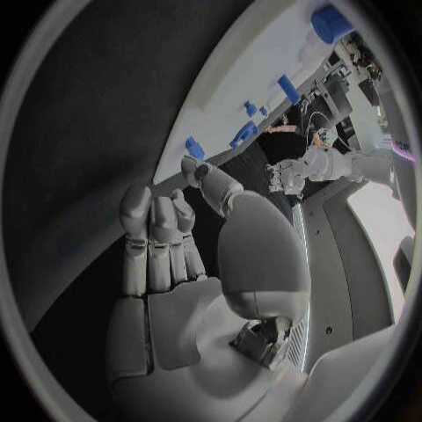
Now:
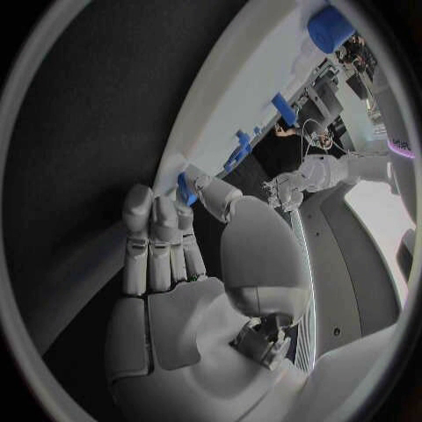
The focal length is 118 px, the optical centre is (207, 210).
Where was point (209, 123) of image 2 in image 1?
[224, 83]
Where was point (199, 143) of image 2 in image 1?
[214, 100]
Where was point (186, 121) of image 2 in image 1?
[205, 81]
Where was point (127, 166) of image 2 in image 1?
[152, 111]
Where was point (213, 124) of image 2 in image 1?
[227, 85]
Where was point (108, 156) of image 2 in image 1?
[140, 94]
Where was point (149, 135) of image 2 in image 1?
[174, 88]
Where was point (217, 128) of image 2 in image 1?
[229, 91]
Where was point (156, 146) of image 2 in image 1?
[177, 100]
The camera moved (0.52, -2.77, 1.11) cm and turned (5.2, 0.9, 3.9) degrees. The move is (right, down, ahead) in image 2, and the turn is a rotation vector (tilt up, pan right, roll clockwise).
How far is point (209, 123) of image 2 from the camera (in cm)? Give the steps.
Match in image 1: (224, 83)
Lens distortion: too large to triangulate
Depth: about 6.3 cm
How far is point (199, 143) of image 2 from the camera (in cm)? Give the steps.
Match in image 1: (214, 100)
Lens distortion: too large to triangulate
Depth: about 7.3 cm
